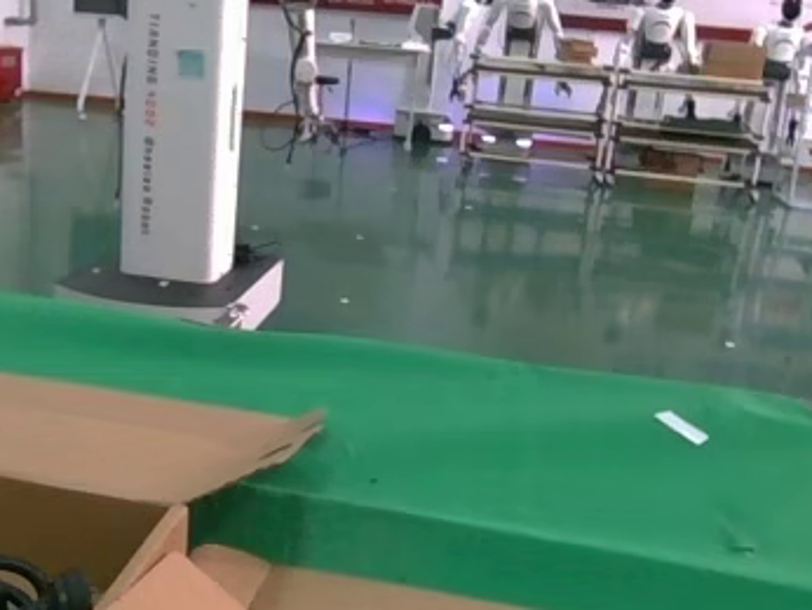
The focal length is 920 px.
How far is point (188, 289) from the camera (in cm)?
261.1
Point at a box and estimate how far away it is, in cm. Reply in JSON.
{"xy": [723, 59], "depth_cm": 589.7}
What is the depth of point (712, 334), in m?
3.42
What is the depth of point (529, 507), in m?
0.55
